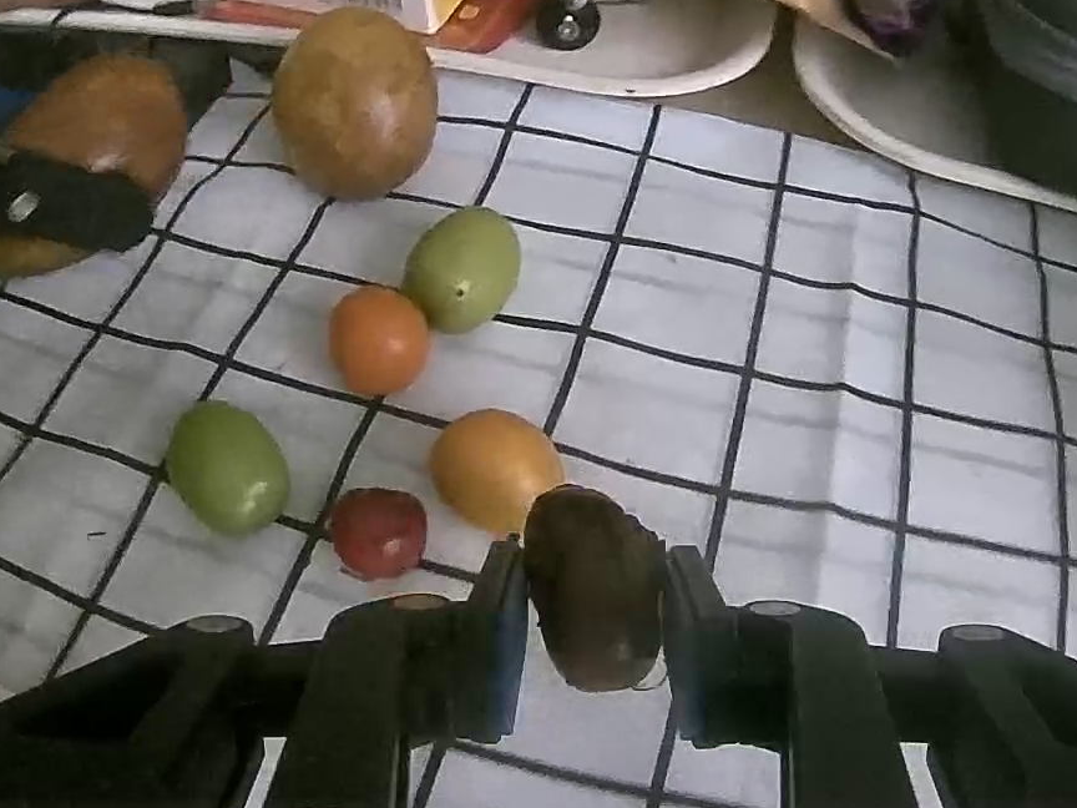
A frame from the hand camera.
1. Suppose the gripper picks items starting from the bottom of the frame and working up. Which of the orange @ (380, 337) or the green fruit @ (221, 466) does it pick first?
the green fruit
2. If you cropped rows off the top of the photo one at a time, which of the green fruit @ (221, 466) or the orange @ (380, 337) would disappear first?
the orange
